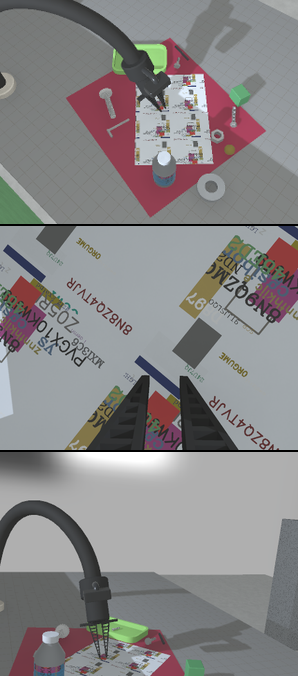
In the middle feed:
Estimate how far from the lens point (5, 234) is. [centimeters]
Approximately 17.9 cm
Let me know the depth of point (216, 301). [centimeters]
Approximately 15.6 cm
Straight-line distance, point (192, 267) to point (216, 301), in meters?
Approximately 0.019 m
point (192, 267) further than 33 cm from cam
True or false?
False
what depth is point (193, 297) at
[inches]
Approximately 6.2 in
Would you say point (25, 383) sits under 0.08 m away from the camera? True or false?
False
